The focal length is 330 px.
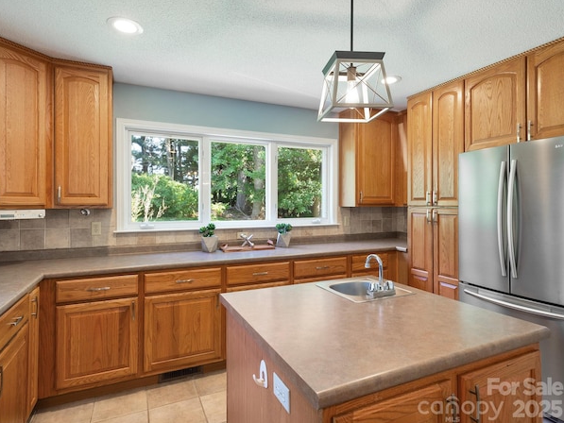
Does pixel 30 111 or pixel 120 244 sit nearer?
pixel 30 111

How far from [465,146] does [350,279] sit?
1557 mm

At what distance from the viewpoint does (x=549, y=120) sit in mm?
2073

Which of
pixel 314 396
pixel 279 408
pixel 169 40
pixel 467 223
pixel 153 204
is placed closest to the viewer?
pixel 314 396

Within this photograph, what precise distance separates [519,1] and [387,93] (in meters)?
1.08

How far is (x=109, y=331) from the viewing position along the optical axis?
7.36ft

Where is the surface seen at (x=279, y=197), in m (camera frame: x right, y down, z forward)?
(-0.03, -0.15, 3.55)

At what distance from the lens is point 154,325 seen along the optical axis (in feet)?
7.77

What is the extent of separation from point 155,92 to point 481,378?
302 centimetres

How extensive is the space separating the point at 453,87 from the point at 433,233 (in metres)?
1.25

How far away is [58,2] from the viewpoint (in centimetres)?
167

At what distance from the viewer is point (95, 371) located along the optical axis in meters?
2.22

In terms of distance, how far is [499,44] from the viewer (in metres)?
2.11

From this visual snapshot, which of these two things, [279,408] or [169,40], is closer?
[279,408]

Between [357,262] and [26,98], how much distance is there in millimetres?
2880

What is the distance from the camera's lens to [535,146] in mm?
2017

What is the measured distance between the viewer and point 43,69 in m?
2.23

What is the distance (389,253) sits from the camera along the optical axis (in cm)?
333

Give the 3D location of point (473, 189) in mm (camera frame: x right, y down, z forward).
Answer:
(1427, -166, 2417)

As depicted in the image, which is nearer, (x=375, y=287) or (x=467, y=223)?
(x=375, y=287)

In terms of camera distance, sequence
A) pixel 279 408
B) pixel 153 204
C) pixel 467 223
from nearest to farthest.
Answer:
pixel 279 408 < pixel 467 223 < pixel 153 204

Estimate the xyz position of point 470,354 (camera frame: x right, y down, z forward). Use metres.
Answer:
(0.60, 0.45, 1.04)

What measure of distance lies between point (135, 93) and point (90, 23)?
3.22 feet
